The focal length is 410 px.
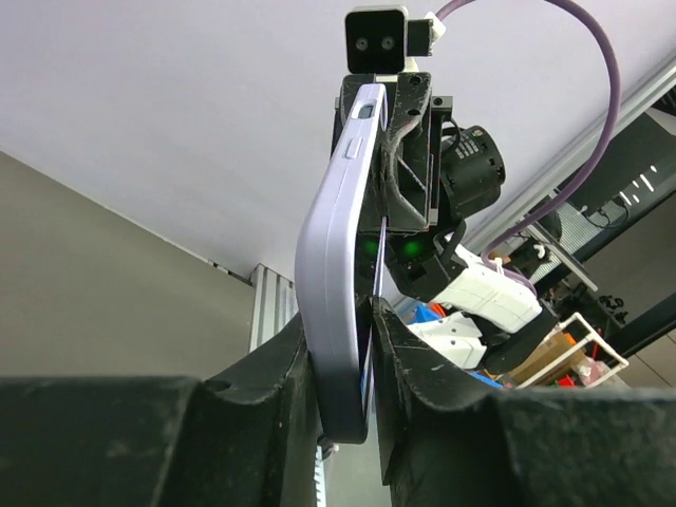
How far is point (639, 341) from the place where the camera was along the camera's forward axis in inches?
96.84

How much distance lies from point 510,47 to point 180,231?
0.615 metres

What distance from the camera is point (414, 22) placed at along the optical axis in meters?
0.278

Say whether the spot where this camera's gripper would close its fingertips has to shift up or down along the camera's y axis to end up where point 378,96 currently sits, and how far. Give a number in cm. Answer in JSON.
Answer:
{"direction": "up", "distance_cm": 7.8}

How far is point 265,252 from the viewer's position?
30.92 inches

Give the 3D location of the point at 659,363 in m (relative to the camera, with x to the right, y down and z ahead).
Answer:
(1.932, 0.670, 2.492)

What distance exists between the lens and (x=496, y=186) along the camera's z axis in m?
0.347

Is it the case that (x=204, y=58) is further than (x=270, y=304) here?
No

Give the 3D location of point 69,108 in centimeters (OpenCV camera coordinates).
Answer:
(-40.2, -21.4, 59.8)

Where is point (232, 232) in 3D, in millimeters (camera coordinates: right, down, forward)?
(-200, -39, 749)

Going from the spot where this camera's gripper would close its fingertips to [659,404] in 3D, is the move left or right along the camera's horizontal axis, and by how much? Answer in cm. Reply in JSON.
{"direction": "right", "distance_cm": 2.4}

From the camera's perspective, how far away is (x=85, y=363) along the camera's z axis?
43.7cm

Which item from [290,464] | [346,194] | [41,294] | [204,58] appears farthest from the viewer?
[204,58]

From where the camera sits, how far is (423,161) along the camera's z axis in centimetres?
25.1

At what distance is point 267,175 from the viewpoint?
69.5cm

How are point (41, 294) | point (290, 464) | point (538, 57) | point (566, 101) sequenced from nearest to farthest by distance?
point (290, 464) < point (41, 294) < point (538, 57) < point (566, 101)

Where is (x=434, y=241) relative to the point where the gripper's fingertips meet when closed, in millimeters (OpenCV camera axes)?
(80, -31, 218)

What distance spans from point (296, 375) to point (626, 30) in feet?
2.512

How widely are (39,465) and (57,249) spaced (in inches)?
23.11

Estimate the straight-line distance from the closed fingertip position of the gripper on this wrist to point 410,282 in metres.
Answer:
0.234

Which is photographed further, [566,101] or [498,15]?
[566,101]

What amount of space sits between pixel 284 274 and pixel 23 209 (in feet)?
1.407

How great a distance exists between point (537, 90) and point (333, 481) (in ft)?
2.165

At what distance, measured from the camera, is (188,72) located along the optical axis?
591mm

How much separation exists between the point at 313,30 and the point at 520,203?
0.459 meters

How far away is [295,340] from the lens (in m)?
0.101

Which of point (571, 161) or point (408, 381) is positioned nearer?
point (408, 381)
